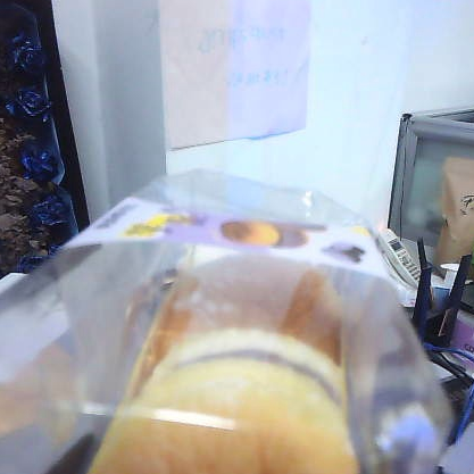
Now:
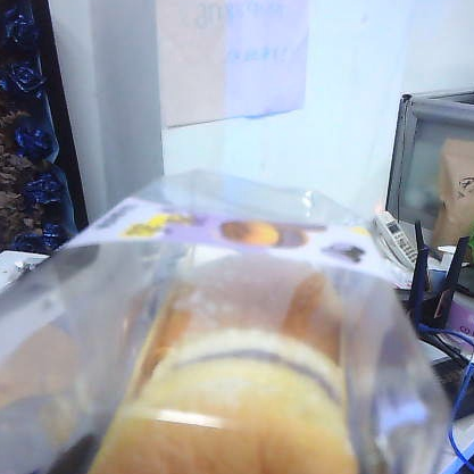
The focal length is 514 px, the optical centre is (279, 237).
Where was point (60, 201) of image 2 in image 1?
[66, 223]
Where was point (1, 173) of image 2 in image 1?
[7, 195]
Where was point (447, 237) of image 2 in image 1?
[449, 254]
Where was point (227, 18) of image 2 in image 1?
[230, 43]
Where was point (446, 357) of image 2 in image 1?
[451, 376]
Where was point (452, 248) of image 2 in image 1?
[456, 265]
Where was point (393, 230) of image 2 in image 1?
[396, 247]
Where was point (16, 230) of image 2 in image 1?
[22, 251]
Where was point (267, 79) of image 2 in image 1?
[269, 100]
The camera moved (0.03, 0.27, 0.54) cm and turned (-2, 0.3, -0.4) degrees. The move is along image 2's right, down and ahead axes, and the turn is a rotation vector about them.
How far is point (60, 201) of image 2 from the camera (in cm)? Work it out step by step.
In image 1: (66, 223)
Lens distortion: small
With the camera's turn undone = (66, 223) rotated by (2, -0.3, 0.4) degrees = (63, 203)
Parallax in x = 63 − 60 = 3 px, too small to triangulate
Depth ≈ 72.1 cm
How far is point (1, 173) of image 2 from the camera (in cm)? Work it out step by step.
In image 1: (7, 195)
Lens distortion: small
With the camera's turn undone = (7, 195) rotated by (2, -0.3, 0.4) degrees = (3, 175)
Parallax in x = 3 − 1 = 2 px, too small to triangulate
Depth ≈ 68.6 cm
